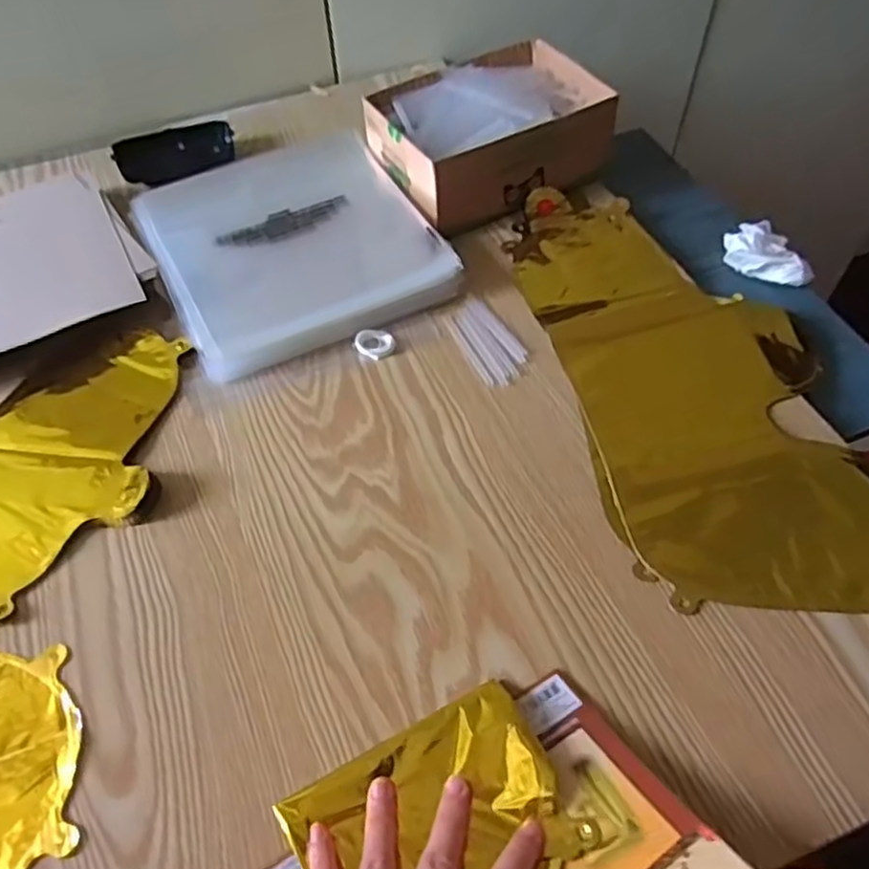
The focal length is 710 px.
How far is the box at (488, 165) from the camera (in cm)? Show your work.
Endpoints: (388, 176), (614, 91)
True size ≈ 21.1 cm
Size in pixels = √((614 - 388)² + (176 - 91)²) = 241 px
Distance from the camera = focal length · true size / size in pixels = 710 · 21.1 / 241 = 62.2 cm
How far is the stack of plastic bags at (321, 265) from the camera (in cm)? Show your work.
Endpoints: (189, 341), (450, 244)
True size ≈ 23.2 cm
Size in pixels = √((450 - 189)² + (341 - 244)²) = 278 px
Distance from the camera = focal length · true size / size in pixels = 710 · 23.2 / 278 = 59.3 cm
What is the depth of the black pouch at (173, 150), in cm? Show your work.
Endpoints: (118, 169), (234, 138)
True size ≈ 11.3 cm
Size in pixels = √((234 - 118)² + (169 - 138)²) = 120 px
Distance from the camera = focal length · true size / size in pixels = 710 · 11.3 / 120 = 66.9 cm
